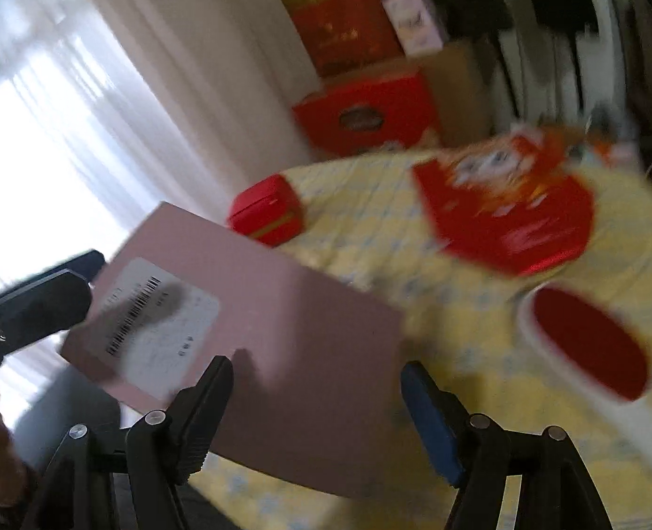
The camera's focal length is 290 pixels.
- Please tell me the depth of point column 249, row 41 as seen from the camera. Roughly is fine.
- ~0.46 m
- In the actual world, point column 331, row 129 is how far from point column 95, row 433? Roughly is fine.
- ~0.71 m
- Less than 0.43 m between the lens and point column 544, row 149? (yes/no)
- yes
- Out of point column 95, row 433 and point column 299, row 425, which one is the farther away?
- point column 299, row 425
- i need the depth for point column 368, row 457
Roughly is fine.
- ~0.12 m
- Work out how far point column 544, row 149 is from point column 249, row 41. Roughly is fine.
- ~0.58 m
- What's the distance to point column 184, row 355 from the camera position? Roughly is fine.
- ~0.11 m
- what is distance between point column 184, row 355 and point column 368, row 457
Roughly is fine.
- ~0.10 m
